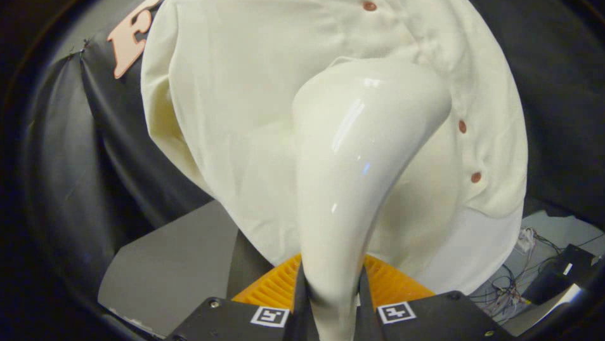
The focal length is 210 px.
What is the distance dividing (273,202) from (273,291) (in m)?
0.096

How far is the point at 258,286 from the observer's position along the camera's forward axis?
9.6 centimetres

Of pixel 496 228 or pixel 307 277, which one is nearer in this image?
pixel 307 277

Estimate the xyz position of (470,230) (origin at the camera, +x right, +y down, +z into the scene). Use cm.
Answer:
(22.3, 9.6, 20.2)

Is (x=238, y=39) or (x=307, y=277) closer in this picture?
(x=307, y=277)

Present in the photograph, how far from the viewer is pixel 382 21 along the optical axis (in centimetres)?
12.7

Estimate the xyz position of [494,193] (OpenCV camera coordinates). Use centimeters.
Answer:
(24.7, 3.7, 18.3)

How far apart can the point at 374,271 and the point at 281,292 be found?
5.5 cm

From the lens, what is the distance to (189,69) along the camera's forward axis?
0.466 ft

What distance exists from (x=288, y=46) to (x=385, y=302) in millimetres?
202

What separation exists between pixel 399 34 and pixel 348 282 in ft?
0.725

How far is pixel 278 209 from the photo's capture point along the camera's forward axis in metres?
0.178

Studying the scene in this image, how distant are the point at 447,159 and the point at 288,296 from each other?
17.9 centimetres

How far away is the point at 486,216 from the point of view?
19.7 centimetres

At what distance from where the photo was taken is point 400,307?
0.191 feet

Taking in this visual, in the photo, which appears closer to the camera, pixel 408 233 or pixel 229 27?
pixel 229 27

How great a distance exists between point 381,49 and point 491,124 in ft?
0.529

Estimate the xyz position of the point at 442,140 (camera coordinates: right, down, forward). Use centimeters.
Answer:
(12.4, -3.1, 15.4)

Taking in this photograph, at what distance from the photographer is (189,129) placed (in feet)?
0.540

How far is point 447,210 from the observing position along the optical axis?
174mm

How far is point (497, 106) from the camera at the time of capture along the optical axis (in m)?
0.148

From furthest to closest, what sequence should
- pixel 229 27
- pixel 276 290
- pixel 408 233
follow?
pixel 408 233, pixel 229 27, pixel 276 290

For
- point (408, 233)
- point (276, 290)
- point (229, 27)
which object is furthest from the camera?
point (408, 233)
